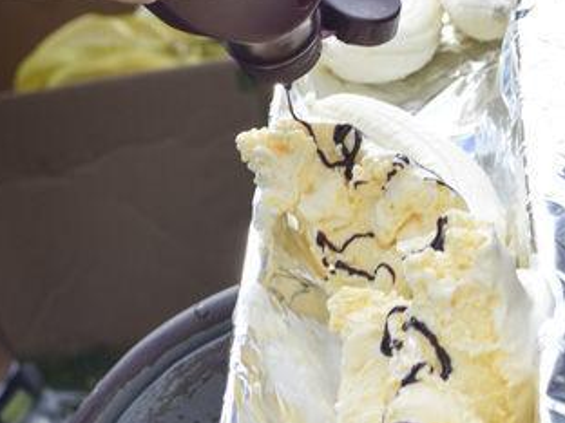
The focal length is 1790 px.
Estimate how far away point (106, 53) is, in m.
2.836
